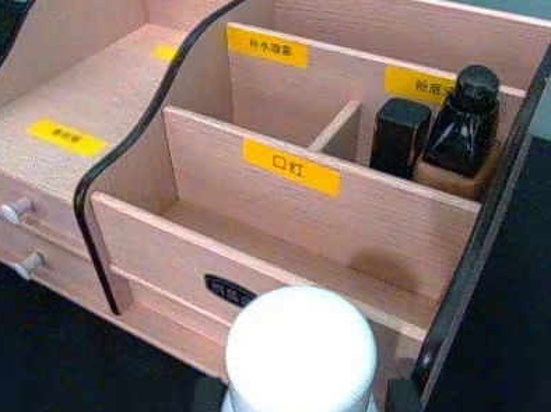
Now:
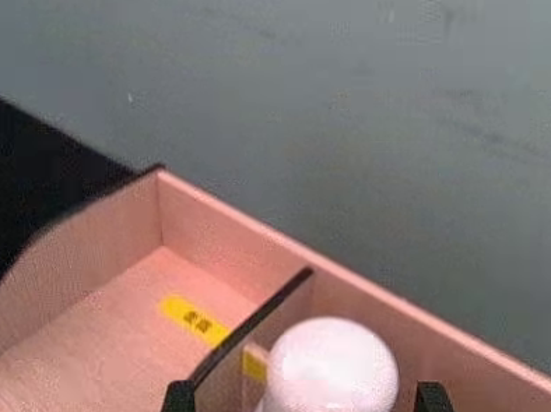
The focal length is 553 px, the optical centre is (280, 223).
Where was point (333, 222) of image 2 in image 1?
hidden
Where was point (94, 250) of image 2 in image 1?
[94, 9]
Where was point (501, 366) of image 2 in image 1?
[419, 2]
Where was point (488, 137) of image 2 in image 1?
out of view
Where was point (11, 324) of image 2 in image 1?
[38, 62]
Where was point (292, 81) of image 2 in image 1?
out of view
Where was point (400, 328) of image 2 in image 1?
[344, 5]
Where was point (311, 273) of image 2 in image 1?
out of view
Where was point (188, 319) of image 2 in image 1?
hidden
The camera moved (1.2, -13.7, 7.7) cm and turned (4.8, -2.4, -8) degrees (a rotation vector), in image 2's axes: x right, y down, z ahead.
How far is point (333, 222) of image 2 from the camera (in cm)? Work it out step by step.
Same point in image 1: hidden, so can't triangulate
Depth ≈ 41.9 cm
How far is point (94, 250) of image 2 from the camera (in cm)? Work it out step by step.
Same point in image 1: (94, 9)
Lens distortion: small
Corrected for the turn = (94, 9) rotated by (-4.8, 2.4, 8) degrees = (151, 42)
Shift in y = 42 − 250 = -208 px
Pixels from centre = 42 − 223 = -181 px
Depth = (focal length × move down − pixels from centre × move ahead) ÷ shift = (553 × (-13.7) − (-181) × 7.7) ÷ (-208) = (-7576.1 − (-1393.7)) ÷ (-208) = -6182.4 ÷ (-208) = 29.7 cm
